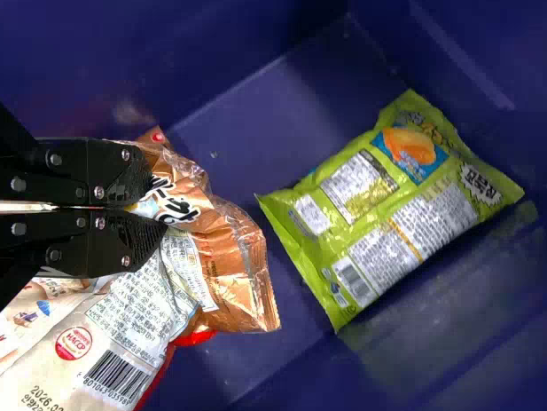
1. what's the real distance the point at (417, 209) to the point at (310, 267)
[inches] Answer in a sentence.
The Euclidean distance from the point at (417, 209) to the point at (310, 267) measures 3.5 inches.
2. Is the gap between the camera and the point at (289, 268) smaller than 20 inches? Write 1 for yes and 0 for no.
1
3. How far away does the point at (312, 134) sit from the point where this was shot? [inches] Answer in a sentence.
The distance between the lens and the point at (312, 134) is 11.5 inches.
4. Length of the straight line joining the point at (312, 134) and the point at (348, 238)? [inches] Answer in a sentence.
In the real scene, the point at (312, 134) and the point at (348, 238) are separated by 3.7 inches, point to point.
5. Tell me the distance from the viewpoint to the point at (273, 199). [inches] Tell me briefly.
The depth of the point at (273, 199) is 10.7 inches.
